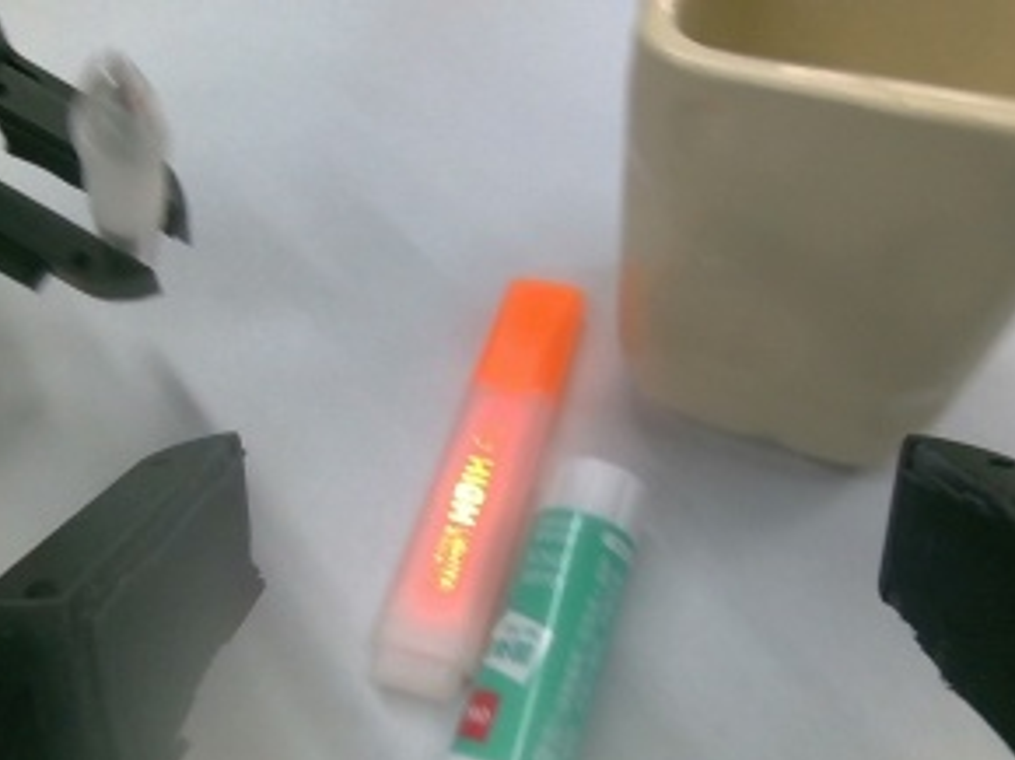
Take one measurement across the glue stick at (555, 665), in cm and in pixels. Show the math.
Physical size: about 2.3 cm
Edge pixels: (491, 643), (597, 680)
Apparent size = sqrt((597 - 491)^2 + (680 - 643)^2) = 112 px
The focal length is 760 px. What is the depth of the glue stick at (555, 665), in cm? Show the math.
Distance from the camera = focal length * physical size / apparent size = 760 * 2.3 / 112 = 15.6 cm
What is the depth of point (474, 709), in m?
0.154
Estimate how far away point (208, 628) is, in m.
0.080
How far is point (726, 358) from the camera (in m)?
0.172
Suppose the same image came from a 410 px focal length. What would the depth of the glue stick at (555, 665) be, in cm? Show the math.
Distance from the camera = focal length * physical size / apparent size = 410 * 2.3 / 112 = 8.4 cm
